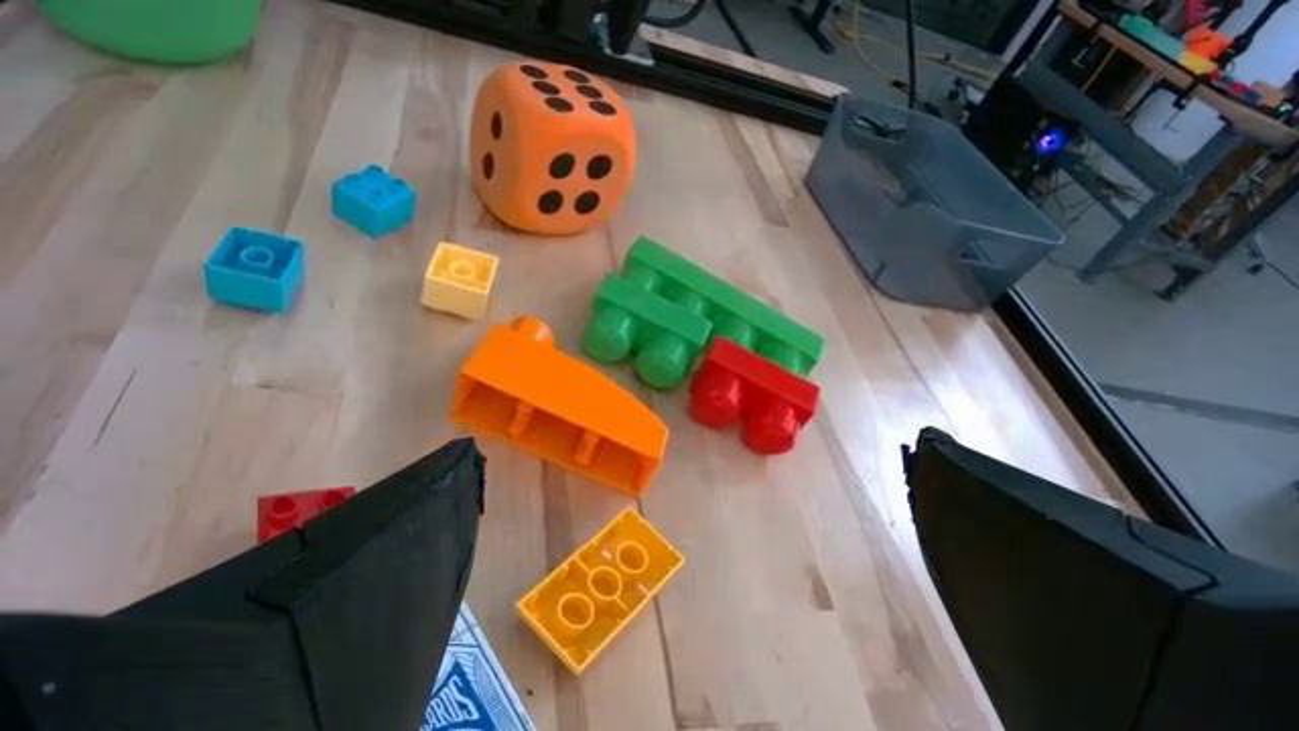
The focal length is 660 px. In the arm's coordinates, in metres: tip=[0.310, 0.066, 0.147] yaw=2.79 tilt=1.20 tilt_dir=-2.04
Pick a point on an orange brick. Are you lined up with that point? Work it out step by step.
Orange brick: at (559, 409)
Going straight down, the gripper lands: below the image
Gap right in the image ≈ -0.013 m
Gap up in the image ≈ 0.126 m
Image right, in the arm's axes = (cos(yaw), sin(yaw)) = (cos(2.79), sin(2.79)) = (-0.939, 0.344)
Image up, in the arm's axes = (-sin(yaw), cos(yaw)) = (-0.344, -0.939)
Move = gap right × image right + gap up × image up = -0.013 × (-0.939, 0.344) + 0.126 × (-0.344, -0.939) = (-0.031, -0.123) m
New position = tip + move = (0.310, 0.066) + (-0.031, -0.123) = (0.279, -0.057) m
Distance to move = √((-0.031)² + (-0.123)²) = 0.127 m
Lined up (within 0.02 m)? 0.127 ≥ 0.02, so no
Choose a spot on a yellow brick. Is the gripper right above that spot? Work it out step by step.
Yellow brick: at (601, 587)
Going straight down, the gripper lands: below the image
Gap right in the image ≈ 0.014 m
Gap up in the image ≈ 0.056 m
Image right, in the arm's axes = (cos(yaw), sin(yaw)) = (cos(2.79), sin(2.79)) = (-0.939, 0.344)
Image up, in the arm's axes = (-sin(yaw), cos(yaw)) = (-0.344, -0.939)
Move = gap right × image right + gap up × image up = 0.014 × (-0.939, 0.344) + 0.056 × (-0.344, -0.939) = (-0.032, -0.048) m
New position = tip + move = (0.310, 0.066) + (-0.032, -0.048) = (0.278, 0.018) m
Distance to move = √((-0.032)² + (-0.048)²) = 0.058 m
Lined up (within 0.02 m)? 0.058 ≥ 0.02, so no
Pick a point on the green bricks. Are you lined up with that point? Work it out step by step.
Green bricks: at (697, 317)
Going straight down, the gripper lands: below the image
Gap right in the image ≈ 0.055 m
Gap up in the image ≈ 0.211 m
Image right, in the arm's axes = (cos(yaw), sin(yaw)) = (cos(2.79), sin(2.79)) = (-0.939, 0.344)
Image up, in the arm's axes = (-sin(yaw), cos(yaw)) = (-0.344, -0.939)
Move = gap right × image right + gap up × image up = 0.055 × (-0.939, 0.344) + 0.211 × (-0.344, -0.939) = (-0.124, -0.179) m
New position = tip + move = (0.310, 0.066) + (-0.124, -0.179) = (0.186, -0.113) m
Distance to move = √((-0.124)² + (-0.179)²) = 0.218 m
Lined up (within 0.02 m)? 0.218 ≥ 0.02, so no
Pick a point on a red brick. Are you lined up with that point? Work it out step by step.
Red brick: at (756, 396)
Going straight down, the gripper lands: below the image
Gap right in the image ≈ 0.089 m
Gap up in the image ≈ 0.171 m
Image right, in the arm's axes = (cos(yaw), sin(yaw)) = (cos(2.79), sin(2.79)) = (-0.939, 0.344)
Image up, in the arm's axes = (-sin(yaw), cos(yaw)) = (-0.344, -0.939)
Move = gap right × image right + gap up × image up = 0.089 × (-0.939, 0.344) + 0.171 × (-0.344, -0.939) = (-0.142, -0.130) m
New position = tip + move = (0.310, 0.066) + (-0.142, -0.130) = (0.168, -0.064) m
Distance to move = √((-0.142)² + (-0.130)²) = 0.193 m
Lined up (within 0.02 m)? 0.193 ≥ 0.02, so no
